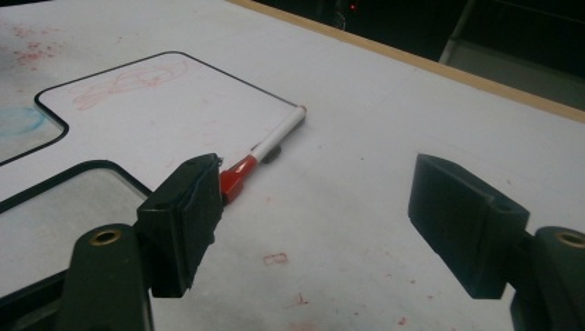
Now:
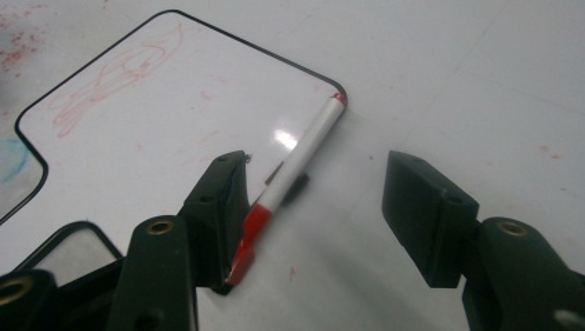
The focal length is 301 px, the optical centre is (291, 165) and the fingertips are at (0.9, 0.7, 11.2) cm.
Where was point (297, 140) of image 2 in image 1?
[273, 130]
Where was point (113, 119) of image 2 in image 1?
[130, 105]
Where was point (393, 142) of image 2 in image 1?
[334, 142]
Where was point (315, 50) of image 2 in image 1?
[284, 89]
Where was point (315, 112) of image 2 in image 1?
[285, 115]
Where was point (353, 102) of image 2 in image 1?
[308, 119]
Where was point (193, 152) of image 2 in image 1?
[197, 130]
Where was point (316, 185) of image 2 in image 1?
[284, 156]
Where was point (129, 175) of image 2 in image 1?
[144, 138]
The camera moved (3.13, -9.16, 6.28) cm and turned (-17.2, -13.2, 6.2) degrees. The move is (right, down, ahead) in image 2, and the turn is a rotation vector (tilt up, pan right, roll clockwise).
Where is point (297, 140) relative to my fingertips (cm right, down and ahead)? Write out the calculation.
Same point in image 1: (273, 130)
Lens distortion: small
Without the rotation = (273, 130) rotated by (17.2, 13.2, -6.2) degrees = (335, 29)
Parallax in y = 29 - 140 = -111 px
Pixels from centre = 29 - 165 = -136 px
Depth = (focal length × move down - pixels from centre × move ahead) / parallax = (301 × (-9.16) - (-136) × 6.28) / (-111) = (-2757.16 - (-854.08)) / (-111) = -1903.08 / (-111) = 17.1 cm
Right of the camera = (x - centre x) × depth / focal length = (297 - 291) × 17.1 / 301 = 0.3 cm
Down from the camera = (y - centre y) × depth / focal length = (140 - 165) × 17.1 / 301 = -1.4 cm
From the fingertips = (right, down, depth) - fingertips = (0.3, -1.4, 17.1) - (0.9, 0.7, 11.2) = (-0.6, -2.1, 5.9) cm
Between the fingers? no
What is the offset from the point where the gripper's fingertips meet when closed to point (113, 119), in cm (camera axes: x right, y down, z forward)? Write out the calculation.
Same point in image 1: (130, 105)
Lens distortion: small
Without the rotation = (130, 105) rotated by (17.2, 13.2, -6.2) degrees = (190, 28)
Parallax in y = 28 - 119 = -91 px
Pixels from centre = 28 - 165 = -137 px
Depth = (focal length × move down - pixels from centre × move ahead) / parallax = (301 × (-9.16) - (-137) × 6.28) / (-91) = (-2757.16 - (-860.36)) / (-91) = -1896.8 / (-91) = 20.8 cm
Right of the camera = (x - centre x) × depth / focal length = (113 - 291) × 20.8 / 301 = -12.3 cm
Down from the camera = (y - centre y) × depth / focal length = (119 - 165) × 20.8 / 301 = -3.2 cm
From the fingertips = (right, down, depth) - fingertips = (-12.3, -3.2, 20.8) - (0.9, 0.7, 11.2) = (-13.2, -3.9, 9.6) cm
Between the fingers? no
